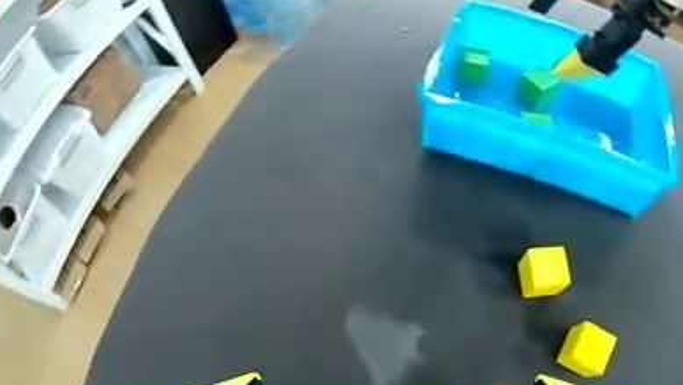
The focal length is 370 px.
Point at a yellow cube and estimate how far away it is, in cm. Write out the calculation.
Location: (546, 274)
Edge pixels: (542, 248), (547, 296)
Size in the image = √((547 − 542)² + (296 − 248)²) = 48 px
Actual size ≈ 3.5 cm
Depth = focal length × actual size / size in the image = 370 × 3.5 / 48 = 27.0 cm
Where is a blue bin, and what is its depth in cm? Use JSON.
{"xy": [609, 150], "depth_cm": 24.2}
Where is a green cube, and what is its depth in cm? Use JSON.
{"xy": [539, 87], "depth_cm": 31.9}
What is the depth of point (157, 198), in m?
1.190
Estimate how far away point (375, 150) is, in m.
0.340
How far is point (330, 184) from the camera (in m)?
0.327
